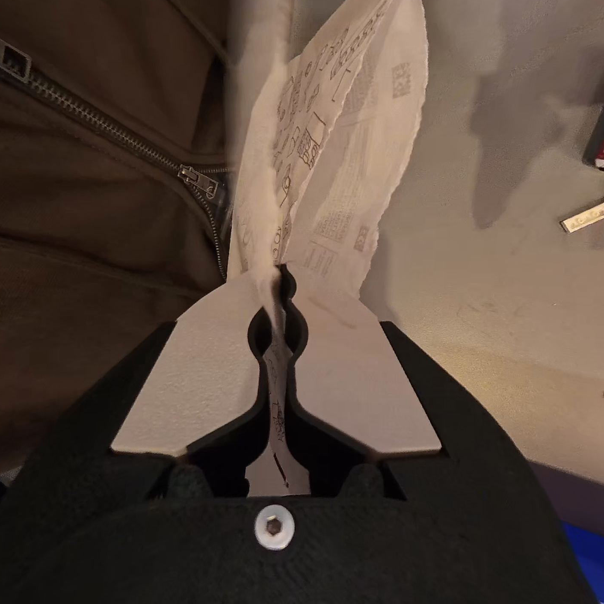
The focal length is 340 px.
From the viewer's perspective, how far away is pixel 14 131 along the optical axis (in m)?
0.13

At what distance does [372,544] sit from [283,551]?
0.041 feet

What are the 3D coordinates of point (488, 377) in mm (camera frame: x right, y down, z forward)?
(115, 46, 224)

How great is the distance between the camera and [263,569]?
0.154 ft

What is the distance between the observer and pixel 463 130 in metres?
0.24

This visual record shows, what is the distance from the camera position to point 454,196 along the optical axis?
0.24 meters

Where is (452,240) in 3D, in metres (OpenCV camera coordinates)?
(0.099, -0.042, 0.234)

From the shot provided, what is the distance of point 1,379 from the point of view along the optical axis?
0.507ft

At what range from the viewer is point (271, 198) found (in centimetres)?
14.5

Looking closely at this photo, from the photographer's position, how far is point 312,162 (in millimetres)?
134

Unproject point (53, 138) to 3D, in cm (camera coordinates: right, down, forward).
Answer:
(-11.1, -7.3, 14.3)

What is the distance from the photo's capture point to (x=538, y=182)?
0.735 feet

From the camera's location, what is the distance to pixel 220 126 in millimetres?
238
